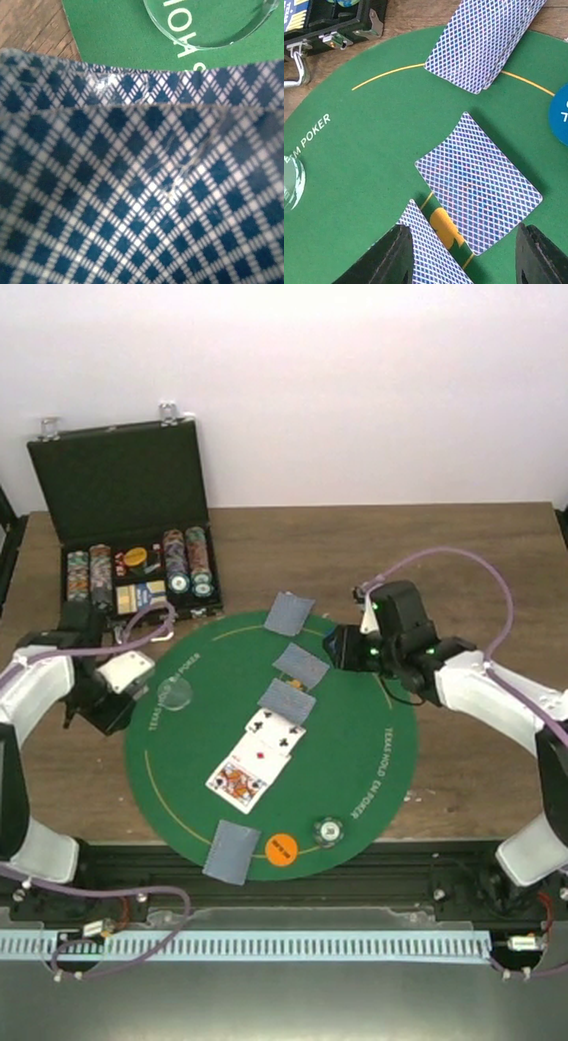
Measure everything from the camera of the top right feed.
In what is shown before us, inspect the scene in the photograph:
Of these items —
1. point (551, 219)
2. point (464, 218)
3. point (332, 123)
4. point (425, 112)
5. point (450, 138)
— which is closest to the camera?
point (551, 219)

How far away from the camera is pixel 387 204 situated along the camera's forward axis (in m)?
0.255

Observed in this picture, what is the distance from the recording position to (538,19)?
8.54 inches

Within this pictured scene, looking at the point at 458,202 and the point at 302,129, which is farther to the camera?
the point at 302,129

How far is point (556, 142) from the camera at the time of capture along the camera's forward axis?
0.188 meters

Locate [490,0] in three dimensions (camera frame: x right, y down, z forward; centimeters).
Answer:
(5.2, -11.3, 23.1)

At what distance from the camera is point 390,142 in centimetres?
26.8

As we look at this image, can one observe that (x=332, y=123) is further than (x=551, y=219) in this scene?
Yes

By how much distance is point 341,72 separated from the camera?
330mm

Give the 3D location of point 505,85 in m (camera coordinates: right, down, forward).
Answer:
(0.059, -0.043, 0.218)

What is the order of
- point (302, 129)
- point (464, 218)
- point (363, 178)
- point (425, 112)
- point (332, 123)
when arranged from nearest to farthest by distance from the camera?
point (464, 218)
point (425, 112)
point (363, 178)
point (332, 123)
point (302, 129)

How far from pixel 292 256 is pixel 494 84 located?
0.253 m

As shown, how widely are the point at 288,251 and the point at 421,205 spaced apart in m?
0.162

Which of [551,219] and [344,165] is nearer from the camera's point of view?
[551,219]

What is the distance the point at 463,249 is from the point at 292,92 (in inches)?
11.24

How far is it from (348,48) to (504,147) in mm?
218

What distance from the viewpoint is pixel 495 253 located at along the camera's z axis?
19.5cm

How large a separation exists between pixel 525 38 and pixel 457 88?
6.5 centimetres

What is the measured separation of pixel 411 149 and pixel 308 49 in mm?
193

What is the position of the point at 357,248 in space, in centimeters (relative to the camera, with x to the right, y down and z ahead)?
(-5.7, 9.1, 26.3)

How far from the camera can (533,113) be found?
200 millimetres

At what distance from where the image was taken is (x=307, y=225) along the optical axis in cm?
30.5

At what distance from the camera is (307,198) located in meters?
0.313
